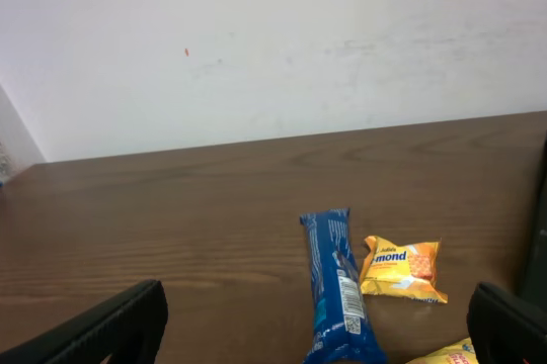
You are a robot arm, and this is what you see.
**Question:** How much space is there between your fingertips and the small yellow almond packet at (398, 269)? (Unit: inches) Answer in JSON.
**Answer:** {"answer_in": 7.9}

